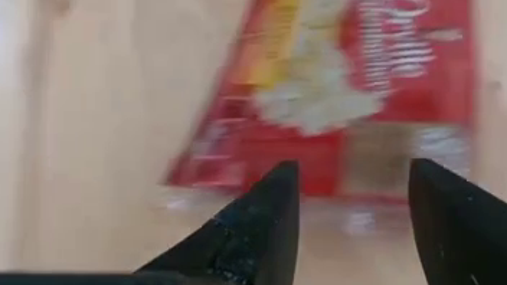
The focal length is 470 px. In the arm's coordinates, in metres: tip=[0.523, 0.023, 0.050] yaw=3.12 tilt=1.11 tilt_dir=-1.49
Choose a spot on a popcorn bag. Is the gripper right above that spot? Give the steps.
Popcorn bag: at (344, 88)
Where the gripper would land: (373, 265)
Offset right in the image ≈ -0.004 m
Offset up in the image ≈ 0.058 m
Image right, in the arm's axes = (cos(yaw), sin(yaw)) = (cos(3.12), sin(3.12)) = (-1.000, 0.022)
Image up, in the arm's axes = (-sin(yaw), cos(yaw)) = (-0.022, -1.000)
Move = offset right * image right + offset up * image up = -0.004 * (-1.000, 0.022) + 0.058 * (-0.022, -1.000) = (0.003, -0.058) m
Target = tip + move = (0.523, 0.023) + (0.003, -0.058) = (0.526, -0.035) m
Distance to move = sqrt(0.003^2 + (-0.058)^2) = 0.058 m
Lined up (within 0.02 m)? 0.058 >= 0.02, so no
